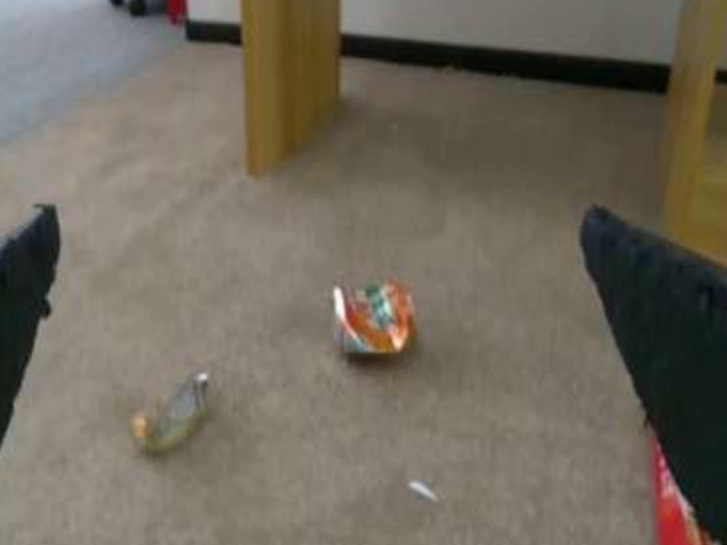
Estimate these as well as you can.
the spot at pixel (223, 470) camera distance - 0.659 m
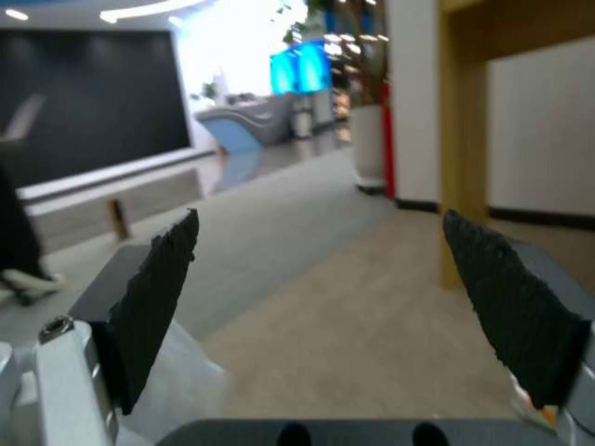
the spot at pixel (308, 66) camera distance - 6.998 m
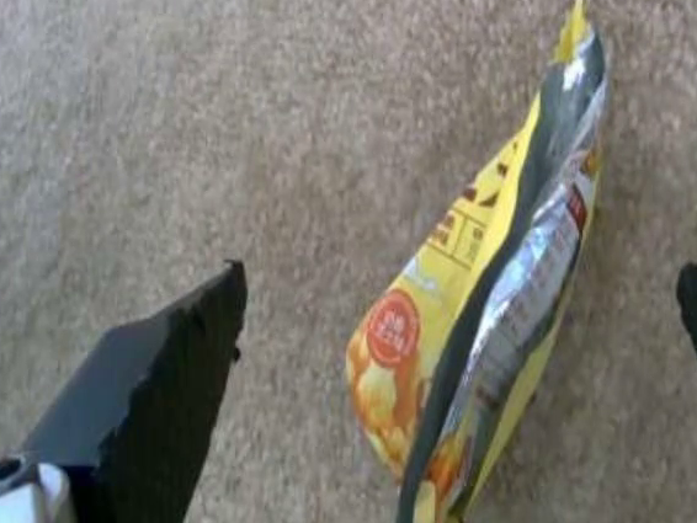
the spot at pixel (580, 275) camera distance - 0.164 m
